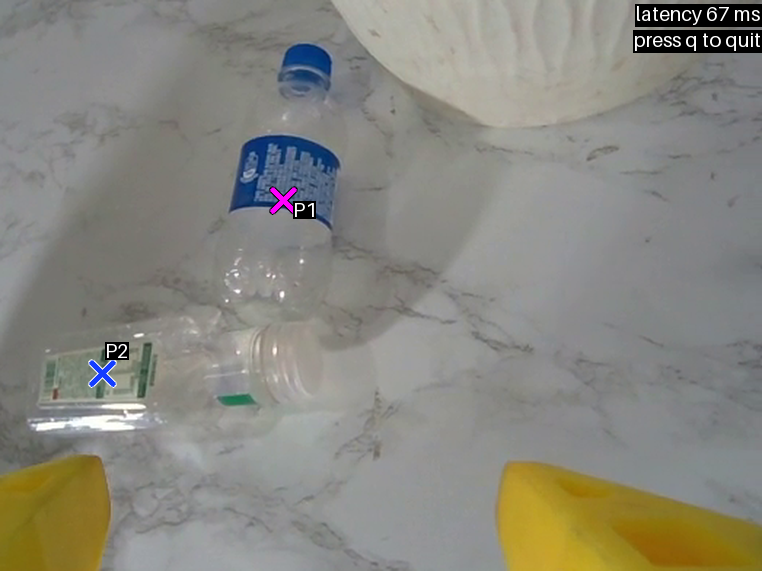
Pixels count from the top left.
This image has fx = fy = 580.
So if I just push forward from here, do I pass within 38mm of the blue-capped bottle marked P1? yes
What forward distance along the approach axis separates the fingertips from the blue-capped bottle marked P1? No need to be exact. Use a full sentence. The gripper's remaining advance to be level with the blue-capped bottle marked P1 is 212mm.
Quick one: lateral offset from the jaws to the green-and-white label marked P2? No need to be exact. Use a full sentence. The lateral offset of the green-and-white label marked P2 from the gripper fingertips is 106mm left.
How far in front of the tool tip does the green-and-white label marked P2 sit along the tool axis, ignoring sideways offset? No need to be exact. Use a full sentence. Along the gripper's pointing direction, the green-and-white label marked P2 lies ahead of the fingertips by 180mm.
